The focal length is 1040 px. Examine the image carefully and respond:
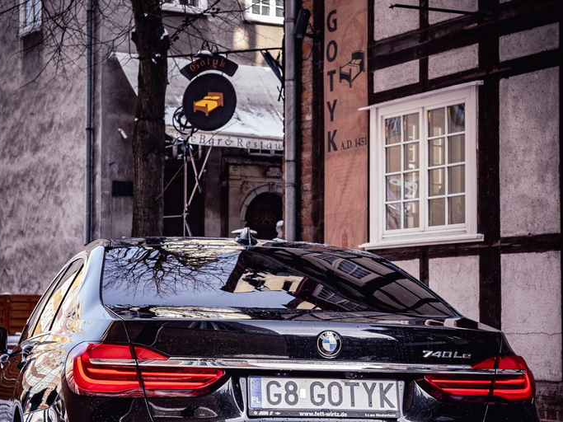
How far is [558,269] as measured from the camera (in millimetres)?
10043

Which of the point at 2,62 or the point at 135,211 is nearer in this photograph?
the point at 135,211

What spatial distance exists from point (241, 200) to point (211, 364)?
21.4 meters

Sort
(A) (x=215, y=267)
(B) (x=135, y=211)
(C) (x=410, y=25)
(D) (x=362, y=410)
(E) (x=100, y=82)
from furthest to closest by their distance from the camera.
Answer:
(E) (x=100, y=82), (B) (x=135, y=211), (C) (x=410, y=25), (A) (x=215, y=267), (D) (x=362, y=410)

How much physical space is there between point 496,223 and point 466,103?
4.62ft

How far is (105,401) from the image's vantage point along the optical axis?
11.5 feet

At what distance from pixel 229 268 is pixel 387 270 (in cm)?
85

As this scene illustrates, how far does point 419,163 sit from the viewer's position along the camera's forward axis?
12.2 metres

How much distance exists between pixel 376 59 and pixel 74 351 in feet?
32.0

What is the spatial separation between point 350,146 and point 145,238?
874cm

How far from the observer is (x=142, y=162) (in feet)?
47.6

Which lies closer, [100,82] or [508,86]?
[508,86]

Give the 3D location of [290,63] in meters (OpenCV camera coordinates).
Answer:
(0.13, -2.04, 14.45)

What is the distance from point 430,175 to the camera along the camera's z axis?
12.0 meters

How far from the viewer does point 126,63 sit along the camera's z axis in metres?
22.3

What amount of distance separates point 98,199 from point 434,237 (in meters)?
12.2

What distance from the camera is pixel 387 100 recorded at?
12.7 m

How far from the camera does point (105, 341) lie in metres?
3.59

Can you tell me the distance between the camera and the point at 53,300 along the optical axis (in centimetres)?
509

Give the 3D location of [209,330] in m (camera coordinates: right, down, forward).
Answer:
(-0.25, 0.41, 3.59)

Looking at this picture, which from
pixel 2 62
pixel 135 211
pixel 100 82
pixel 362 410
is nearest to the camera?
pixel 362 410

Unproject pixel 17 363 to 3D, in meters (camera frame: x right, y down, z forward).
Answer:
(-1.29, 0.75, 5.09)

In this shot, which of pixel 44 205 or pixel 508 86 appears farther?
pixel 44 205
